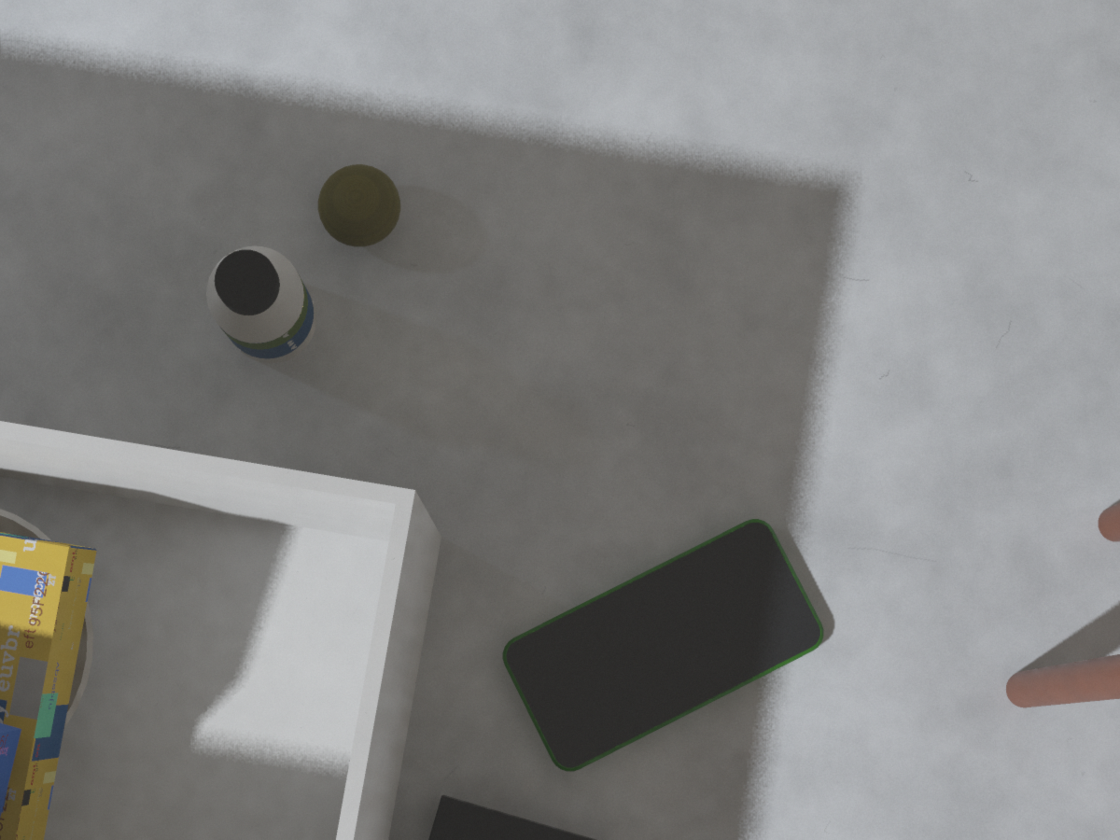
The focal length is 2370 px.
Prompt: What's the range from the camera to the phone at x=663, y=645?
Response: 1.21 m

Prompt: What's the z-distance of the ball at x=358, y=205 from the camera?
Response: 1.20 m

Prompt: So how far away from us is the bottle at x=261, y=304 in this picture?
Response: 1.14 m

Prompt: Range to the surface at x=403, y=648?
Response: 1.09 m

Prompt: For this image, is the surface at x=405, y=668 less than 0.5 m away from the camera? True or false?
Response: false

Prompt: Give me the direct distance from the bottle at x=261, y=304 to the surface at x=792, y=836.
Response: 0.38 m

Prompt: How far is the surface at x=301, y=296 from where the picture was taken?
Response: 1.17 m

